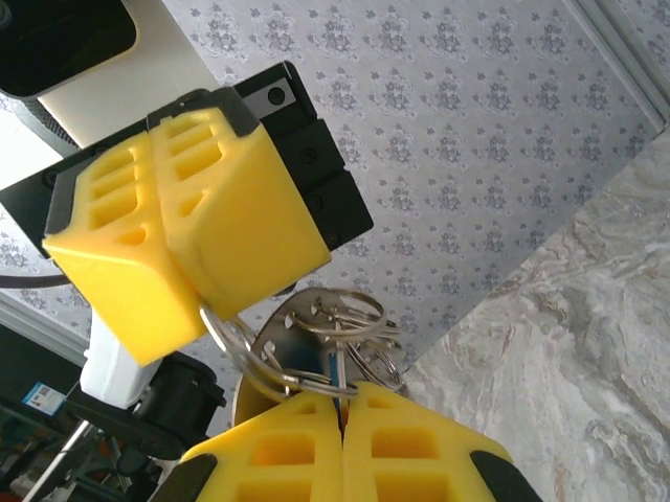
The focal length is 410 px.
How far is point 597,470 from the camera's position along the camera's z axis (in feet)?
1.418

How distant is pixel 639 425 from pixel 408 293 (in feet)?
1.398

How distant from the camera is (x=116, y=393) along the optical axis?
37.2 centimetres

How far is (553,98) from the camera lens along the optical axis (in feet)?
2.251

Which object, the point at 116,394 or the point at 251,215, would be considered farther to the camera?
the point at 116,394

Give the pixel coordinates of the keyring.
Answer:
[333, 314]

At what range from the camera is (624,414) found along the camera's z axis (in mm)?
444

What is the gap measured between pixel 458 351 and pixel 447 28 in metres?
0.531

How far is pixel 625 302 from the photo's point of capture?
0.525m

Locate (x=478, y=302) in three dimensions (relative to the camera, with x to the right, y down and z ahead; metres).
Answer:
(0.288, 0.104, 0.825)

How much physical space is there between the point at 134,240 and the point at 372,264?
0.706 meters

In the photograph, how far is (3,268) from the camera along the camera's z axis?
0.716 metres

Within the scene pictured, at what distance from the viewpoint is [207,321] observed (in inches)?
2.60

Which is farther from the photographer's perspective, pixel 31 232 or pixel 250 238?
pixel 31 232

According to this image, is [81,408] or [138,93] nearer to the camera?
[138,93]

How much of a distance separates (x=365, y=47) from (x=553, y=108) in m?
0.337

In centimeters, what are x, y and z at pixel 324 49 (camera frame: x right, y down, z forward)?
(-1.9, -31.4, 63.1)

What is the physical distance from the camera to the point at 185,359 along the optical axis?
0.432m
